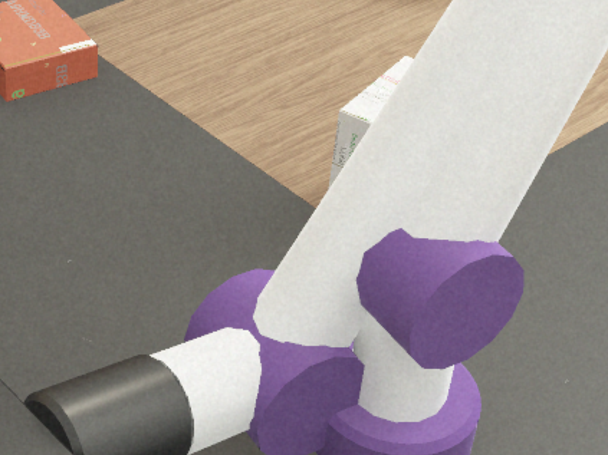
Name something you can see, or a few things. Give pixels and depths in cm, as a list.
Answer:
- box (26, 46): 89.6 cm

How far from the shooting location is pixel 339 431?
64.6cm

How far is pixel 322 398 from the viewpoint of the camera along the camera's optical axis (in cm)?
63.7

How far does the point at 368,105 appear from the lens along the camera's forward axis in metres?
0.763

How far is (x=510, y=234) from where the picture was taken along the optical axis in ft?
2.725

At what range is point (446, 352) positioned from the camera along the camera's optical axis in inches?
23.98

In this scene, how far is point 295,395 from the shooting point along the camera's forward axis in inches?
24.53

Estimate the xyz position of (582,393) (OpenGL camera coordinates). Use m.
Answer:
(0.147, -0.088, -0.729)

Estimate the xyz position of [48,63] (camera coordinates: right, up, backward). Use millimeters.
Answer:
(-172, 110, -891)

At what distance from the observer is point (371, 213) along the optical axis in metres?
0.596

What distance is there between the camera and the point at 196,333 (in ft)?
2.154
